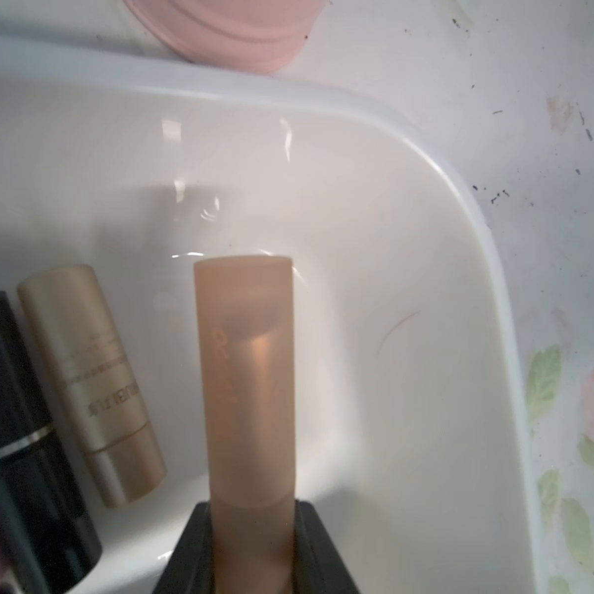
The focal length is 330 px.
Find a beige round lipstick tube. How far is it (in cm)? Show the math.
Location: (60, 295)
Edge pixels: (49, 269), (140, 497)
Span in pixels = sqrt((140 - 49)^2 + (497 - 269)^2) = 245 px
Physical span: about 6.6 cm
Depth = focal length * physical span / span in pixels = 330 * 6.6 / 245 = 8.9 cm
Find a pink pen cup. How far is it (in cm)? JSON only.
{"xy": [248, 35], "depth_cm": 11.3}
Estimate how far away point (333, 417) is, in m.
0.140
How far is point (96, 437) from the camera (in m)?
0.094
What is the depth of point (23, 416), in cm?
8.8
